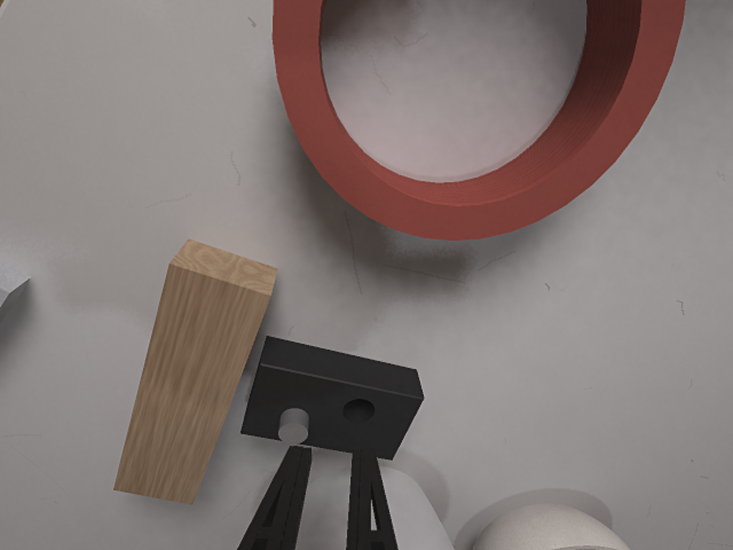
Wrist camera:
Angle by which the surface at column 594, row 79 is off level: 90°
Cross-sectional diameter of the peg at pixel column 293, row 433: 0.01 metres
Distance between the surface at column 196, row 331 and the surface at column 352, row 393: 0.06 metres
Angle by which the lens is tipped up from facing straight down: 28°
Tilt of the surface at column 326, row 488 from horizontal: 73°
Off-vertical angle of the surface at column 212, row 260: 0°
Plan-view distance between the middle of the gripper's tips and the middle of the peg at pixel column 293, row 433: 0.02 metres
